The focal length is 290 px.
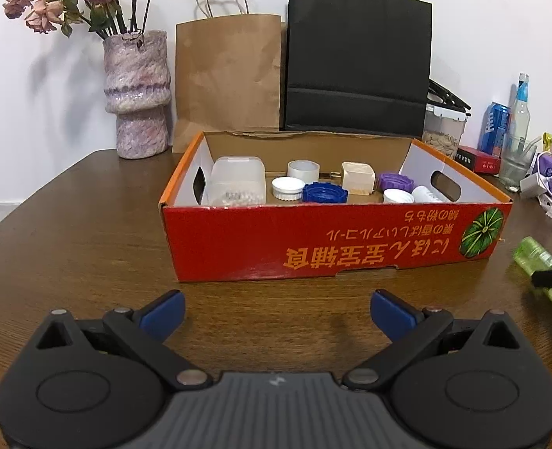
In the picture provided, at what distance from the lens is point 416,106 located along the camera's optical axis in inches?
17.44

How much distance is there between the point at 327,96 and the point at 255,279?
0.347 m

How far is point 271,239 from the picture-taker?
0.208 meters

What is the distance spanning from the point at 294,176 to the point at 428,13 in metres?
0.383

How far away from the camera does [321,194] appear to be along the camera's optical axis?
0.330 m

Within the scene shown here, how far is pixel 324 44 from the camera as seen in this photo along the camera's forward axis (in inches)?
15.79

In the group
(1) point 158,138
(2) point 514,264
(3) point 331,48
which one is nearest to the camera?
(2) point 514,264

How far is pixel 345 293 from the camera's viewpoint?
0.725 ft

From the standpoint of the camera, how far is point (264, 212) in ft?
0.640

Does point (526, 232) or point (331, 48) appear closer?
point (526, 232)

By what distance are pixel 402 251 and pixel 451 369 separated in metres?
0.188

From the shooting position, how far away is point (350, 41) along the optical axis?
39.6 cm

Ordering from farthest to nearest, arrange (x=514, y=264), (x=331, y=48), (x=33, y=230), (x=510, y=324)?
(x=331, y=48), (x=33, y=230), (x=514, y=264), (x=510, y=324)

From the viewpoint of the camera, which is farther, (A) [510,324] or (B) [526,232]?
(B) [526,232]

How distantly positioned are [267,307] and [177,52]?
498mm

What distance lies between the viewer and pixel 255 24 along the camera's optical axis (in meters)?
0.423

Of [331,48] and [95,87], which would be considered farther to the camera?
[95,87]

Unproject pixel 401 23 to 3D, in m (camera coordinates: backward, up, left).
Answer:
(-0.370, 0.337, -0.209)

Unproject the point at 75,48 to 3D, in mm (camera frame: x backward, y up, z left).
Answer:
(-461, 402, 466)

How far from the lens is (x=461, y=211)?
21.6 cm

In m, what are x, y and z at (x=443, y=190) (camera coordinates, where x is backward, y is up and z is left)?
(-0.336, 0.044, -0.220)

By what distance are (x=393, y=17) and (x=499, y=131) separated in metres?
0.379

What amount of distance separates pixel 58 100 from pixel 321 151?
0.644 metres
